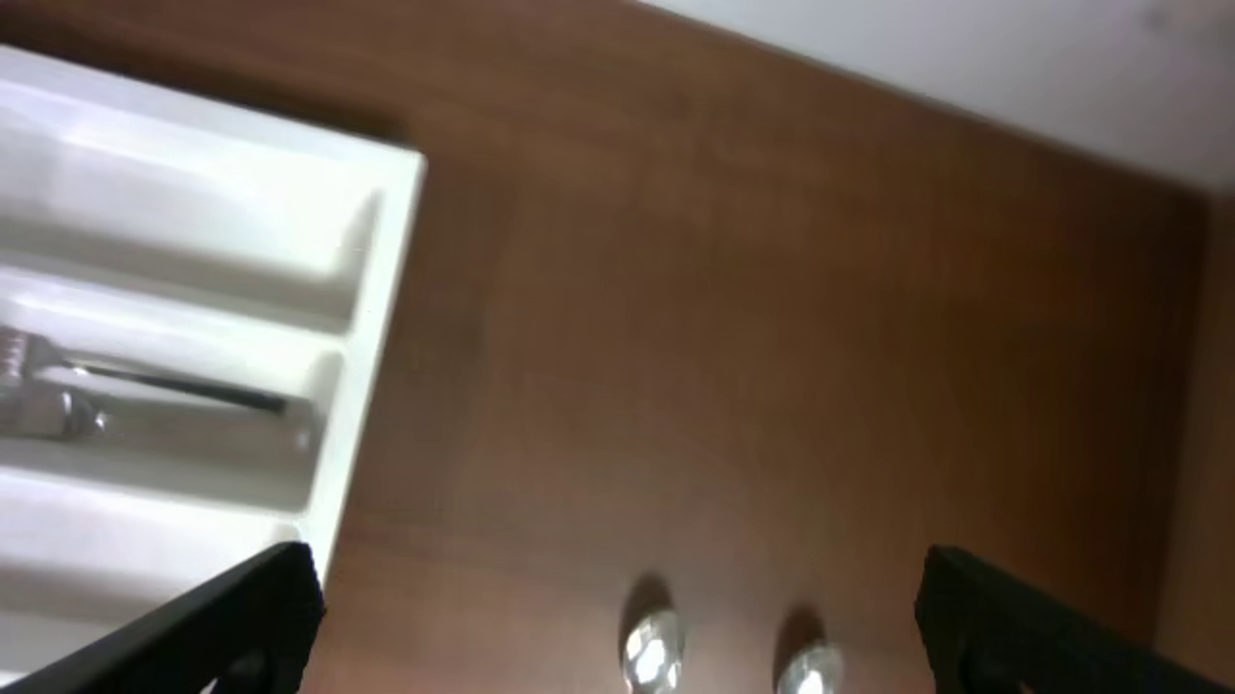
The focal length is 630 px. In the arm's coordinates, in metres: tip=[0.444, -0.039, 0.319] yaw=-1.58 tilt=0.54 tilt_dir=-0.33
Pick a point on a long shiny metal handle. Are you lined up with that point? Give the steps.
Long shiny metal handle: pixel (251, 398)
Where the gripper would land: (520, 436)
Offset right in the picture ≈ -0.166 m
Offset up in the picture ≈ 0.023 m
Picture right, in the arm's axes = (cos(yaw), sin(yaw)) = (cos(-1.58), sin(-1.58)) = (-0.009, -1.000)
Picture up, in the arm's axes = (-sin(yaw), cos(yaw)) = (1.000, -0.009)
Move = offset right · picture right + offset up · picture up = -0.166 · (-0.009, -1.000) + 0.023 · (1.000, -0.009) = (0.024, 0.166) m
New position = tip + move = (0.444, -0.039) + (0.024, 0.166) = (0.468, 0.127) m
Distance to move = √(0.024² + 0.166²) = 0.168 m
Lined up (within 0.02 m)? 0.168 ≥ 0.02, so no
